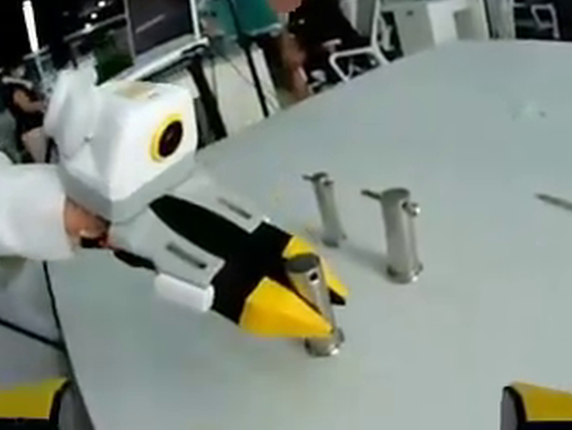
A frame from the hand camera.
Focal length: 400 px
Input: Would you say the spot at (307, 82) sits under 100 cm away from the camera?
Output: nope
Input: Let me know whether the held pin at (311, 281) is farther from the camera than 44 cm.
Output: nope
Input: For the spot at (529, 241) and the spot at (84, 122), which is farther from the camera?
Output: the spot at (529, 241)
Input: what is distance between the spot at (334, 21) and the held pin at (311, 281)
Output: 242.2 cm
